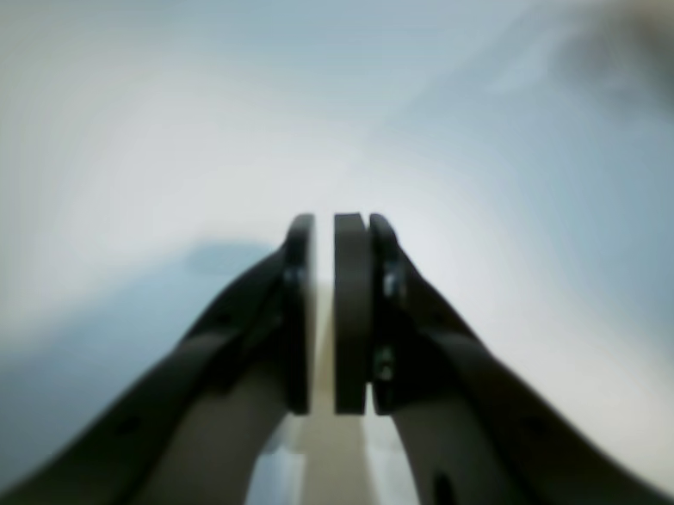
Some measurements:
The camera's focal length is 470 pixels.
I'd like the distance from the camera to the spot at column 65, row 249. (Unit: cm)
13.6
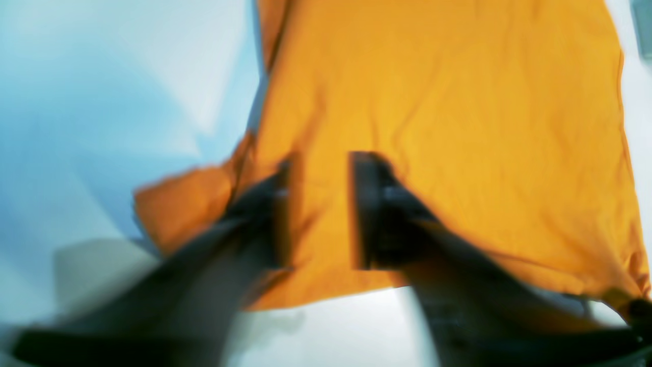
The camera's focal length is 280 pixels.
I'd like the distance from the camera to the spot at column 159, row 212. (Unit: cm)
16.8
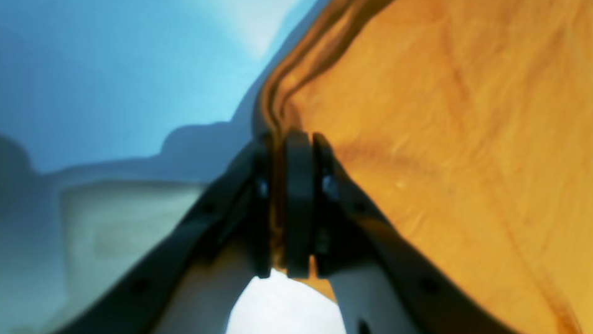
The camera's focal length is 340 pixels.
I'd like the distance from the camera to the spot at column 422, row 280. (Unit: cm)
6.6
